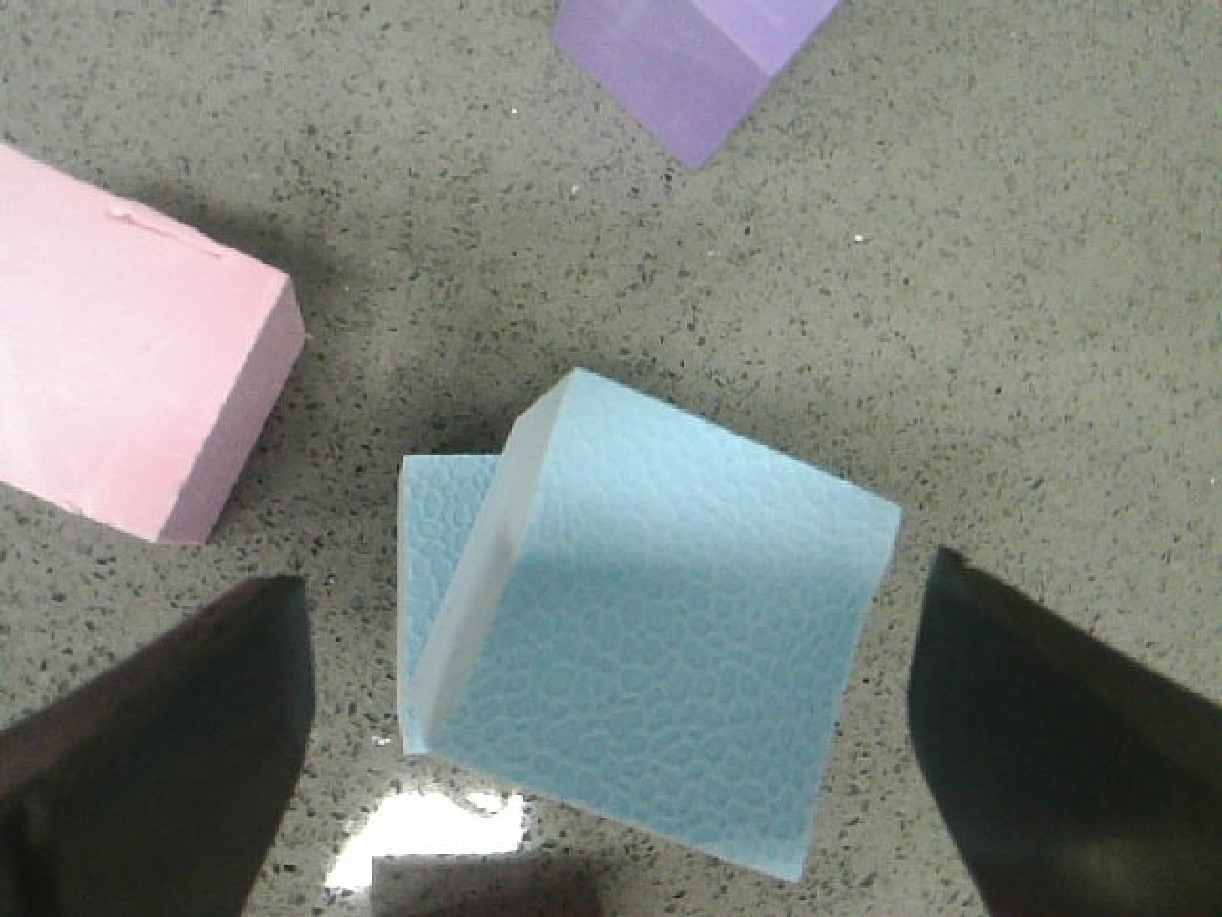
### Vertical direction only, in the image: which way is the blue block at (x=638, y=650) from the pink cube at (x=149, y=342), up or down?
down

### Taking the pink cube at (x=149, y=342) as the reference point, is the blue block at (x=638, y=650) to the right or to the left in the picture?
right

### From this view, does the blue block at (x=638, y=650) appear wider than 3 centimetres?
yes

